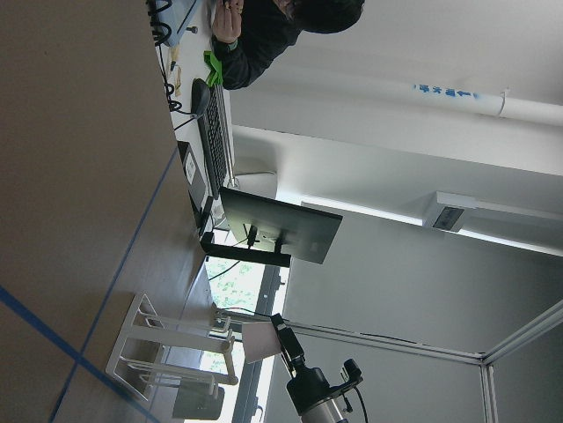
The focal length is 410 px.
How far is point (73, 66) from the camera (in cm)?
41.9
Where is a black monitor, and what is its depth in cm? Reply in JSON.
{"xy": [284, 229], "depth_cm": 115.5}
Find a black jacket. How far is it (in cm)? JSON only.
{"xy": [266, 33], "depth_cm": 129.1}
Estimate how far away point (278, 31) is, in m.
1.296
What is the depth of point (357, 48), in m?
2.612
